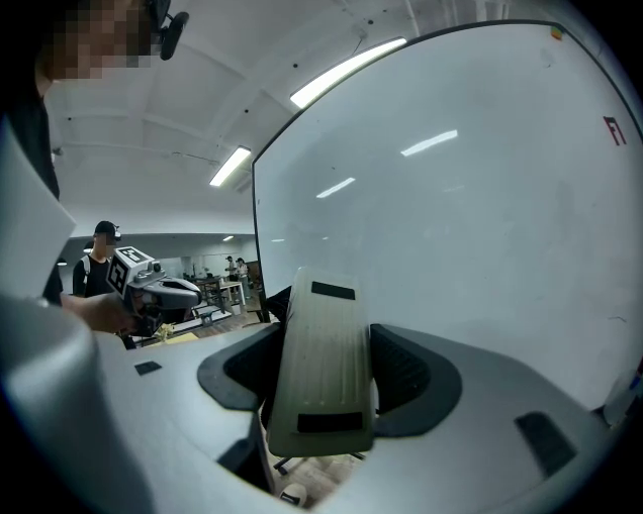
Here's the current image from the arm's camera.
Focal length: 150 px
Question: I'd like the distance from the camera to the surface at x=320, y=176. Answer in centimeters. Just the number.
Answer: 35.4

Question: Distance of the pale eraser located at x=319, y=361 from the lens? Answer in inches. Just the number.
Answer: 3.1

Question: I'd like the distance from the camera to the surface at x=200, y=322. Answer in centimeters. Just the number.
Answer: 318.8

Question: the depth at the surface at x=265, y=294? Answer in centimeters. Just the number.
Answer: 60.2

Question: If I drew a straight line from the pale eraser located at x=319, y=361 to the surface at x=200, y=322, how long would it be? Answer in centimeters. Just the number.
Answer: 468.3

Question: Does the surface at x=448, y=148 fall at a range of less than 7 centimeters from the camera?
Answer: no

